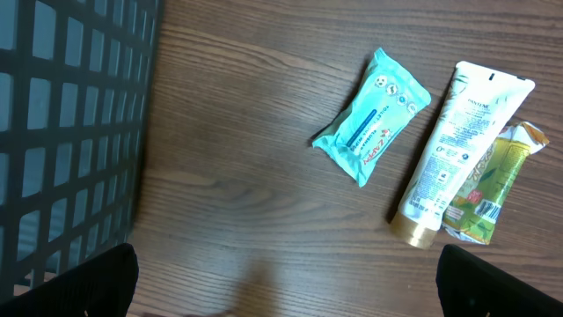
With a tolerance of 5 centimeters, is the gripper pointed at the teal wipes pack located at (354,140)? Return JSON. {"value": false}
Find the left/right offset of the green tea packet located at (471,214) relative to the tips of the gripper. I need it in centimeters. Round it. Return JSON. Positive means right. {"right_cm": 20}
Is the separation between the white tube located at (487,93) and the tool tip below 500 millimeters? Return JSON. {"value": true}
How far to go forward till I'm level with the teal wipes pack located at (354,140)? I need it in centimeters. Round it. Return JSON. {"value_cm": 22}
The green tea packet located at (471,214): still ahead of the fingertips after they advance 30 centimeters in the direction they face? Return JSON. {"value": false}
